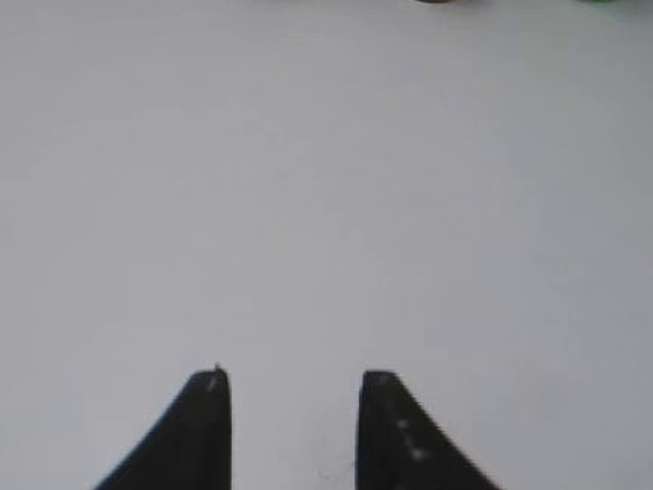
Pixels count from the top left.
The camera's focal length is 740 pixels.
- Compute the depth of the spot at (123, 75) in camera coordinates.
- ~47.6cm.
- please estimate depth for the spot at (249, 128)
- ~45.8cm.
- how far behind the spot at (194, 471), depth-wise, is the spot at (335, 411)?
- ~26.8cm.
- From where the camera stands, is the spot at (453, 440) or the spot at (237, 231) closer?
- The spot at (453, 440).
- Quick one: depth of the spot at (541, 205)?
- ~44.0cm.
